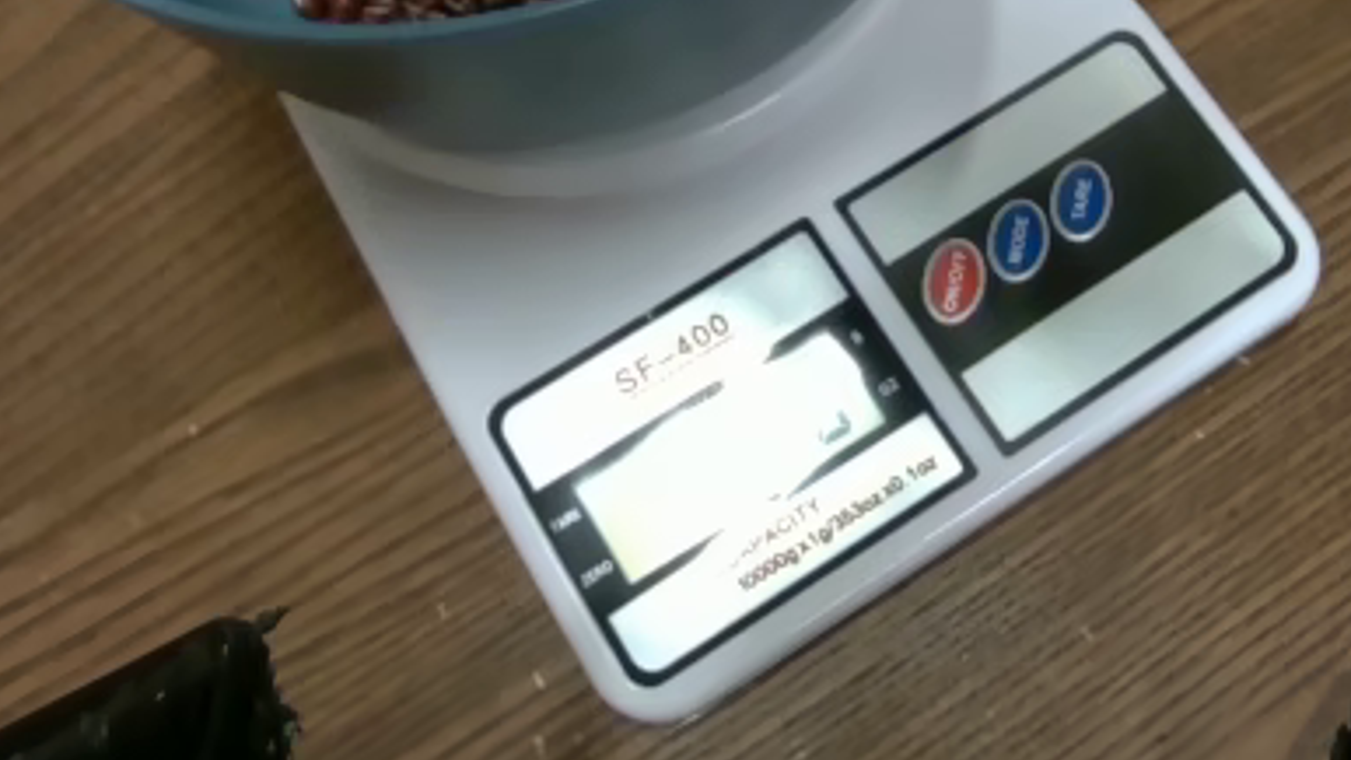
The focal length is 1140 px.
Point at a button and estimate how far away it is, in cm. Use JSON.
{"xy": [957, 264], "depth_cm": 20.7}
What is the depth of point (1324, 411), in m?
0.213
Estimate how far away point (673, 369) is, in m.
0.201
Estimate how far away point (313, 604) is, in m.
0.210
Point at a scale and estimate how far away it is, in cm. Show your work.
Location: (785, 320)
Edges: (455, 430), (1161, 35)
Size in the image = √((1161 − 455)² + (430 − 35)²) = 809 px
Real size ≈ 15.1 cm
Distance from the camera = focal length × real size ÷ size in the image = 1140 × 15.1 ÷ 809 = 21.3 cm
